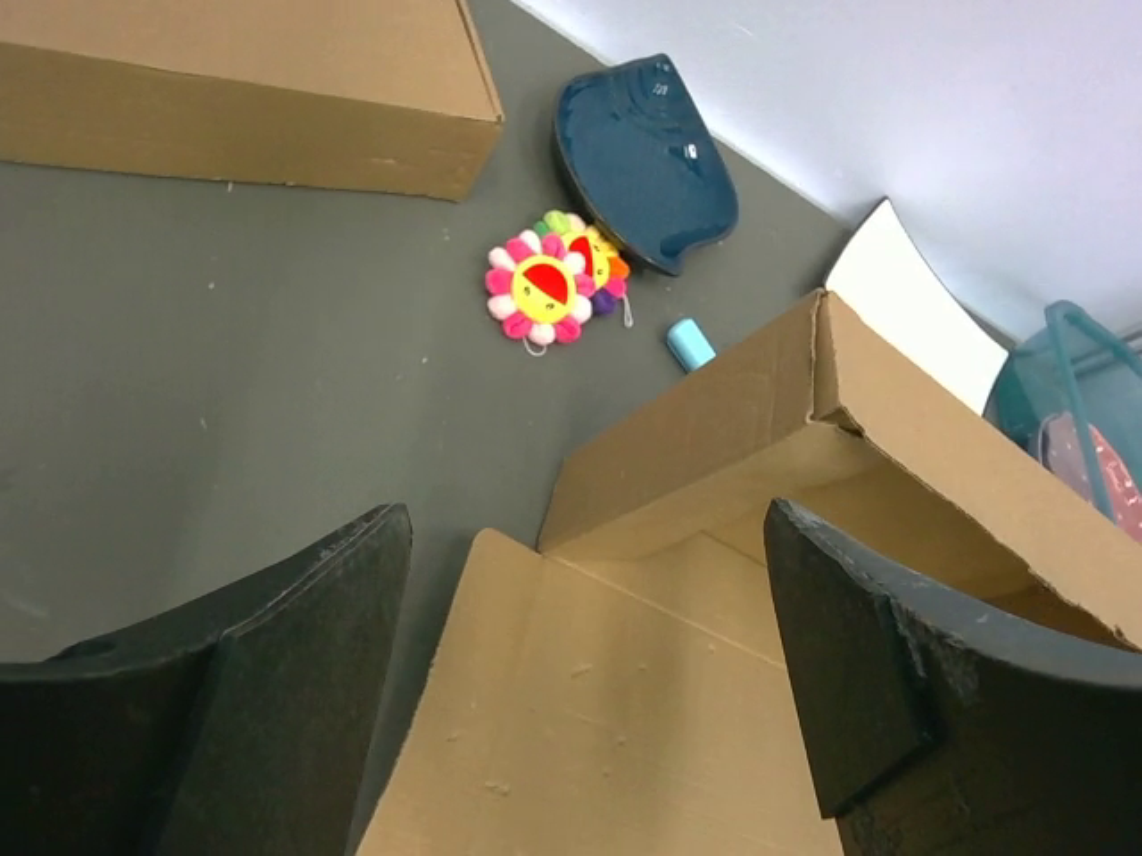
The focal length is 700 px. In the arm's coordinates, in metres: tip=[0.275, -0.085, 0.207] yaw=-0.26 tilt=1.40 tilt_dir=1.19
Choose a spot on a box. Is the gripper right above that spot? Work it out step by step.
Box: pixel (347, 93)
Spot straight below the gripper: (334, 653)
Offset right in the image ≈ -0.054 m
Offset up in the image ≈ 0.238 m
Image right, in the arm's axes = (cos(yaw), sin(yaw)) = (cos(-0.26), sin(-0.26)) = (0.966, -0.257)
Image up, in the arm's axes = (-sin(yaw), cos(yaw)) = (0.257, 0.966)
Move = offset right × image right + offset up × image up = -0.054 × (0.966, -0.257) + 0.238 × (0.257, 0.966) = (0.009, 0.244) m
Target = tip + move = (0.275, -0.085) + (0.009, 0.244) = (0.284, 0.159) m
Distance to move = √(0.009² + 0.244²) = 0.244 m
Lined up (within 0.02 m)? 0.244 ≥ 0.02, so no
